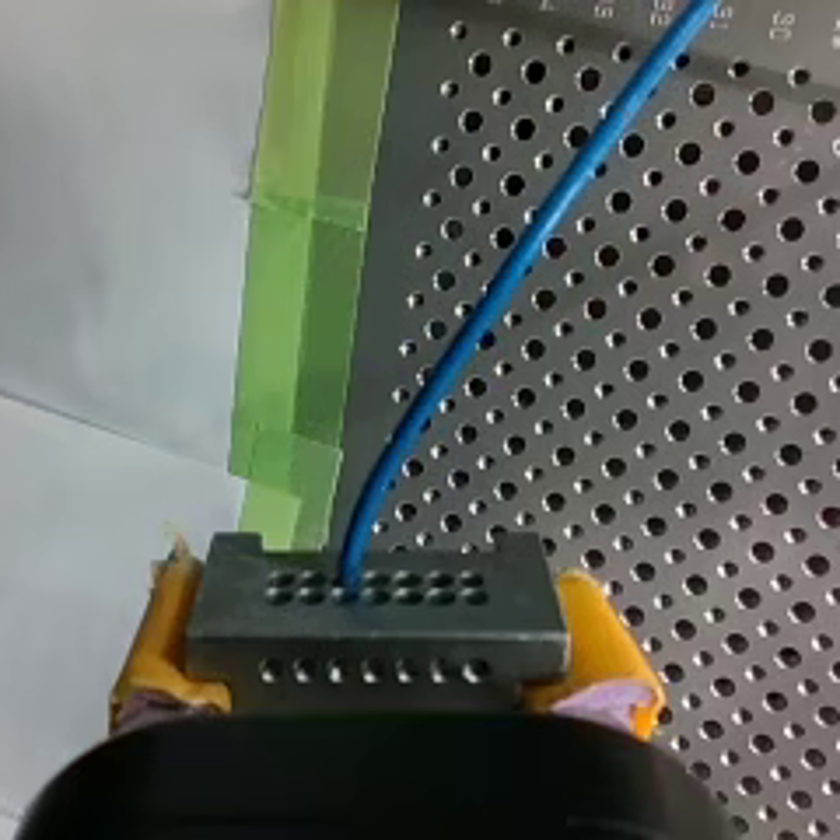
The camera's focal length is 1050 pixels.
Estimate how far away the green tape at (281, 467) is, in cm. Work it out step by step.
True size ≈ 4.7 cm
Edge pixels: (250, 262), (358, 276)
Size in pixels = √((358 - 250)² + (276 - 262)²) = 109 px
Distance from the camera = focal length × true size / size in pixels = 1050 × 4.7 / 109 = 45.3 cm
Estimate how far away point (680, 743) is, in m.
0.45
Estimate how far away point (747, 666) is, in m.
0.42
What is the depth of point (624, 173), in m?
0.39
